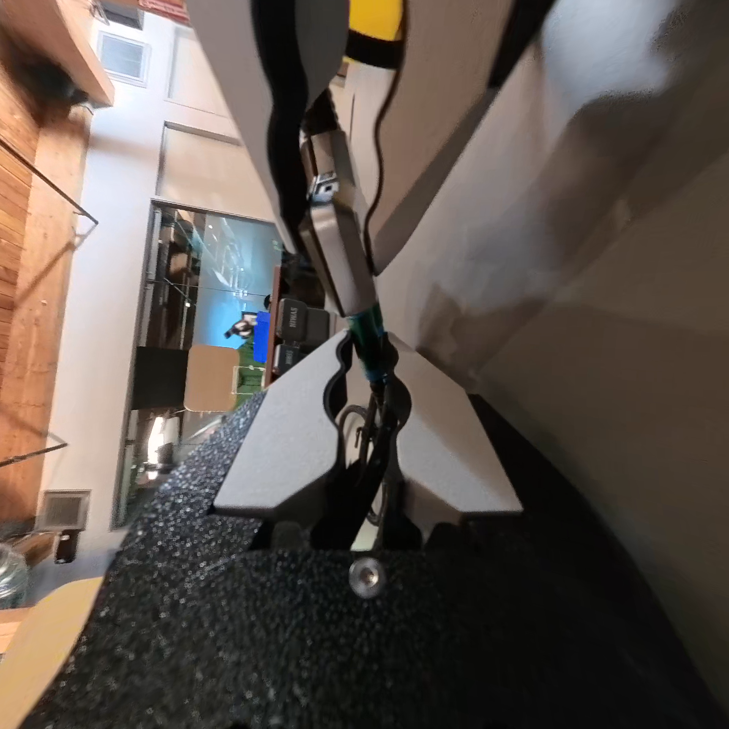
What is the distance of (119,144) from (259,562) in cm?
508.8

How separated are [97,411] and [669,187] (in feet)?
14.448

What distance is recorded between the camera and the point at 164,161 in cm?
364.0

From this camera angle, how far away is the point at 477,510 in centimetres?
6.3

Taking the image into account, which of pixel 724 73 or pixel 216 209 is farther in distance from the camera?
pixel 216 209

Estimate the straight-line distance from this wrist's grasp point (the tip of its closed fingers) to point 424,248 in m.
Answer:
0.071

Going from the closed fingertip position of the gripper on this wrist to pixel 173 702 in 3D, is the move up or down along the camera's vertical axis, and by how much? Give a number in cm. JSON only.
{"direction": "down", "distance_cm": 5.7}

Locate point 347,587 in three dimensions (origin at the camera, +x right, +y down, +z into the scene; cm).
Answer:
(-0.3, 3.6, 4.9)

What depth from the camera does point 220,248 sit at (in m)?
3.786

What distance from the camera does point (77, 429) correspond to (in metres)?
3.236

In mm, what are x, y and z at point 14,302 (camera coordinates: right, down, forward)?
(-3508, -622, 3064)

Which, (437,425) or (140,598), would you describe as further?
(437,425)

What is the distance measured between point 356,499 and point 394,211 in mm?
86

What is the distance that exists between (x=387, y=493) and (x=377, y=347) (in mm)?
75

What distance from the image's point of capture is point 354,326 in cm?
12.1

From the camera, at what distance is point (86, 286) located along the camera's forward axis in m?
3.327

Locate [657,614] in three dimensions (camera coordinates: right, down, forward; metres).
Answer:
(0.055, 0.047, 0.057)

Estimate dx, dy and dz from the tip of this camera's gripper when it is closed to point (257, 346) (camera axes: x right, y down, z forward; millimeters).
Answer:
(-679, -101, 1782)

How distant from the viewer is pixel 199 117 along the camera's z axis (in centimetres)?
372.9

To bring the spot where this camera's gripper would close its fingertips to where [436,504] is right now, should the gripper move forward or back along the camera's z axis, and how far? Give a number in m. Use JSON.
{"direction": "back", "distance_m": 0.087}

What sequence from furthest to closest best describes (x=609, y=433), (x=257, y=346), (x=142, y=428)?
1. (x=142, y=428)
2. (x=257, y=346)
3. (x=609, y=433)

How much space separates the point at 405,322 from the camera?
0.200 metres

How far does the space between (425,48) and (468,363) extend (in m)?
0.096

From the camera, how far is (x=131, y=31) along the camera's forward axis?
3563mm

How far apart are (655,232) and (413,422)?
69 millimetres

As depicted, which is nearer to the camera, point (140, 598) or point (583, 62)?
point (140, 598)

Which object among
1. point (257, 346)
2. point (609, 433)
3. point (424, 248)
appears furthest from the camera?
point (257, 346)
